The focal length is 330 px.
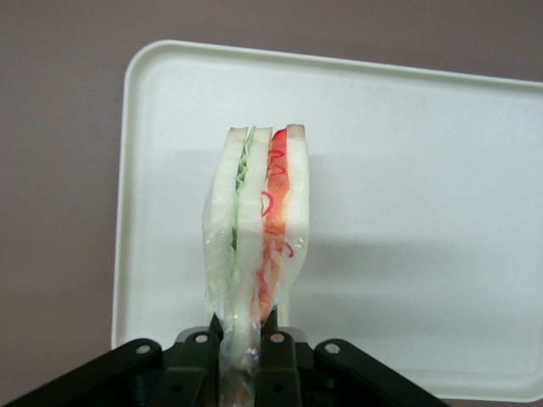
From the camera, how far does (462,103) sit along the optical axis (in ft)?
0.88

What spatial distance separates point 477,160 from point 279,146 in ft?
0.66

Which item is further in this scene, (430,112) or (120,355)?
(430,112)

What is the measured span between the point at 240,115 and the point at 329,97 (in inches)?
2.85

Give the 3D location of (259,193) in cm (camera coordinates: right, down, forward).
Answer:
(-0.6, -0.6, 14.6)

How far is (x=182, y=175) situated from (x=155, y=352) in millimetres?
170

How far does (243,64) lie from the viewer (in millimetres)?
255

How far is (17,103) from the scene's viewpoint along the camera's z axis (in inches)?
9.92

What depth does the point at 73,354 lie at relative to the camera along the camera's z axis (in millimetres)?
269

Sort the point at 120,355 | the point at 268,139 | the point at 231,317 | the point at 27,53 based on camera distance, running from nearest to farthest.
the point at 120,355 → the point at 231,317 → the point at 268,139 → the point at 27,53

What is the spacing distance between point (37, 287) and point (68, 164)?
103 millimetres

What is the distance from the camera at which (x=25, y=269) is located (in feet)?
0.86

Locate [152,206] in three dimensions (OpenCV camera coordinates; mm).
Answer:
(-96, -1, 260)

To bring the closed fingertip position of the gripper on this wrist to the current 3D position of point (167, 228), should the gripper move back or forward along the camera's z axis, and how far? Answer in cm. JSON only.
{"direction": "forward", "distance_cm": 9.8}

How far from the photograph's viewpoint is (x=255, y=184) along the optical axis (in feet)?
0.49

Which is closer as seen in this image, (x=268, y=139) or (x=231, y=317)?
(x=231, y=317)

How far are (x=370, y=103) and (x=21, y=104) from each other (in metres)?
0.27

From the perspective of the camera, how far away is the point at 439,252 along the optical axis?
0.907 feet

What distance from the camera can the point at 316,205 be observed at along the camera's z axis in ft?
0.88

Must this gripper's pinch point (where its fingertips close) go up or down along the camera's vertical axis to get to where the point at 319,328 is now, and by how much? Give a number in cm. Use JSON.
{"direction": "down", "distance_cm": 4.9}

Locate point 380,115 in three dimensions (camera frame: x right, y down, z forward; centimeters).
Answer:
(8.6, -7.5, 26.5)

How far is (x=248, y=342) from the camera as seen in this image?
0.403 feet

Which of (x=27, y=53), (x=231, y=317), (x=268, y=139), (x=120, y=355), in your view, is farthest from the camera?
(x=27, y=53)

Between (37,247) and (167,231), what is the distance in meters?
0.10

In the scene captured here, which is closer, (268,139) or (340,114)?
(268,139)

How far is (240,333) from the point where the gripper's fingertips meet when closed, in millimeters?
39

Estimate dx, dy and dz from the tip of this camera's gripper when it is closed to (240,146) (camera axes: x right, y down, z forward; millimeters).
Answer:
(-4, -83, 1)
